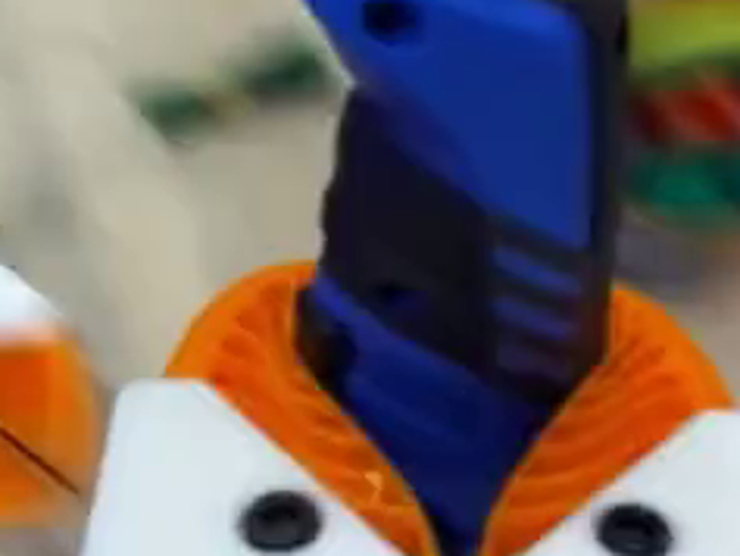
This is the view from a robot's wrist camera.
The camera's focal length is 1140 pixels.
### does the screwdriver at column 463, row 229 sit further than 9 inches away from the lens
No

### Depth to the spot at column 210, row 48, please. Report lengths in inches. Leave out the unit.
24.1

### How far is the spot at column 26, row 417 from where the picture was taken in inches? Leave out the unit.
14.5

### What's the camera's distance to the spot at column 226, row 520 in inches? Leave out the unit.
4.9

